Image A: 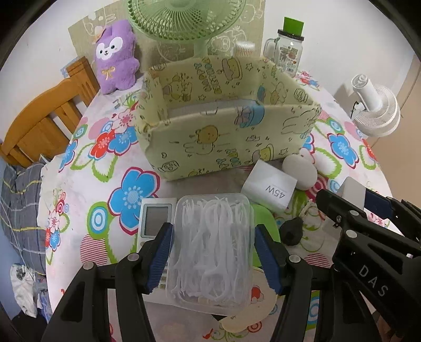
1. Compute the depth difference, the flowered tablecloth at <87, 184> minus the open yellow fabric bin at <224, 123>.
82 mm.
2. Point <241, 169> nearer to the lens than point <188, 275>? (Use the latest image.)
No.
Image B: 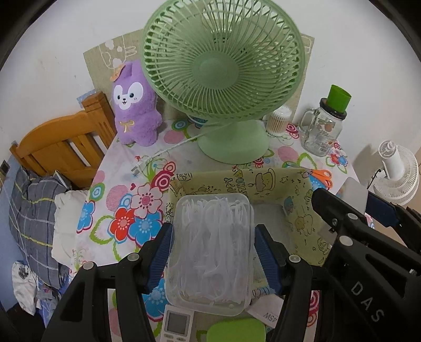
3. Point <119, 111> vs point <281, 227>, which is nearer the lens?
Point <281, 227>.
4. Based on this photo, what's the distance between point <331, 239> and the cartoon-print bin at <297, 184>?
132 mm.
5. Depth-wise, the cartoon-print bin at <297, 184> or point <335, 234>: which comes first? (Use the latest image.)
Point <335, 234>.
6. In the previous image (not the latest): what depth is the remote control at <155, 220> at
168 mm.
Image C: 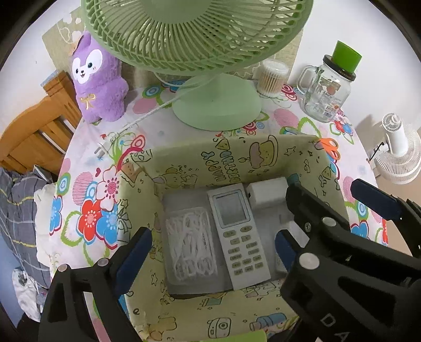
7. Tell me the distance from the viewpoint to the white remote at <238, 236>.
169 mm.
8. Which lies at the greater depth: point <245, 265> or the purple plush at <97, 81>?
The purple plush at <97, 81>.
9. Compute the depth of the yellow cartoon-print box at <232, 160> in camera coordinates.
157 mm.
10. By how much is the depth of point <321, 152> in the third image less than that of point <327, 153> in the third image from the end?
91 mm.
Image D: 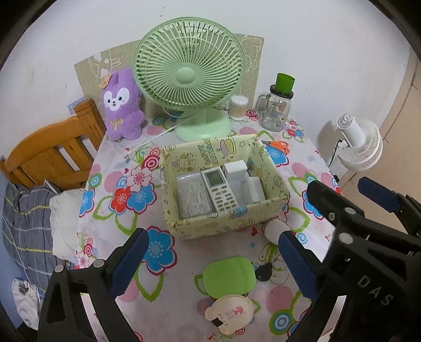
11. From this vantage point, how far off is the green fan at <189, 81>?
247 mm.
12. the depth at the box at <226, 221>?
235 mm.
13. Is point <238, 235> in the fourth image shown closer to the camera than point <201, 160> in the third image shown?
No.
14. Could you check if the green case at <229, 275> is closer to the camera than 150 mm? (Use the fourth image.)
No.
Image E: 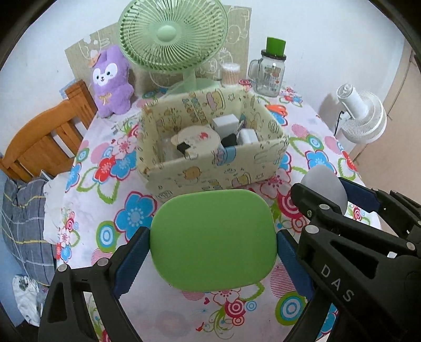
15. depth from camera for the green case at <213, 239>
104 mm.
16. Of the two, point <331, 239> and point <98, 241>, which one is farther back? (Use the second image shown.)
Point <98, 241>.
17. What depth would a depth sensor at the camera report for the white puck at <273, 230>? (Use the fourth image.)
288 mm.
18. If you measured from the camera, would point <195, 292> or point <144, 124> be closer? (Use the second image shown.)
Point <195, 292>.
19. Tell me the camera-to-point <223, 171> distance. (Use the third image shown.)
169 mm.
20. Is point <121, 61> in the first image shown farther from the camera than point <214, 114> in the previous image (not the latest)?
No.
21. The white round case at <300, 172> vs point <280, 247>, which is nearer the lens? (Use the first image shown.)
Point <280, 247>.
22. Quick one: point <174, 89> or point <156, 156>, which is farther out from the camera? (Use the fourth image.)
Point <156, 156>.
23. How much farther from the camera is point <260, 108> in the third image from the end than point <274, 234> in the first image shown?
112 mm.
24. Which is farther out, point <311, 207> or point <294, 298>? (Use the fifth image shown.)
Point <294, 298>.
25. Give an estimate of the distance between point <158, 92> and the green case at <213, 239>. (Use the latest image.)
515 mm.
